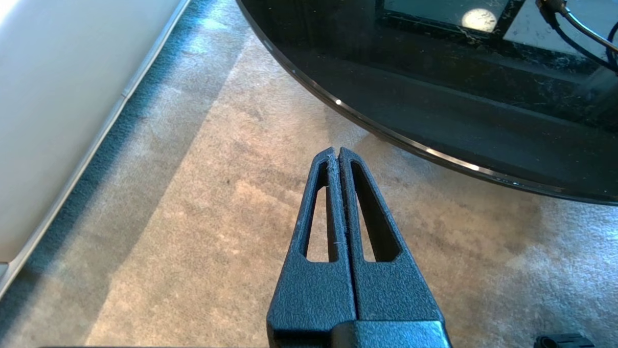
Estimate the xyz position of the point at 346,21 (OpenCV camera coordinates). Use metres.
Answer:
(0.039, -0.159, 0.340)

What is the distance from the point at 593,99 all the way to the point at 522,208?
18.42 inches

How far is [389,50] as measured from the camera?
32.1 centimetres

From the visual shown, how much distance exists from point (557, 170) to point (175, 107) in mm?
842

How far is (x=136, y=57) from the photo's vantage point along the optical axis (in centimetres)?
70.0

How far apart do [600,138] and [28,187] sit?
2.802ft

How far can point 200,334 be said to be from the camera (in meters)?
0.66

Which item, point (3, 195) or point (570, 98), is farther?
point (3, 195)

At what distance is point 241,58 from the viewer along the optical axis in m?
0.89

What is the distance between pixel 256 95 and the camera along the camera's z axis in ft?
2.76

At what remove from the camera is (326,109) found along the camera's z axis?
801mm

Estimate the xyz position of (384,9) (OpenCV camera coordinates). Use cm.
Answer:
(7.9, -17.2, 33.9)

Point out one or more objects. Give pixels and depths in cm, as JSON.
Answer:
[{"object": "carpet", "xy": [196, 208], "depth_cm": 75.9}]

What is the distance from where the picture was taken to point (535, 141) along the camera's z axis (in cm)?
27.4

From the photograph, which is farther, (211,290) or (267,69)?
(267,69)

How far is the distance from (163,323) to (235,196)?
12.06 inches

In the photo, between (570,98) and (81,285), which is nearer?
(570,98)

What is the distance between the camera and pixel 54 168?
641mm
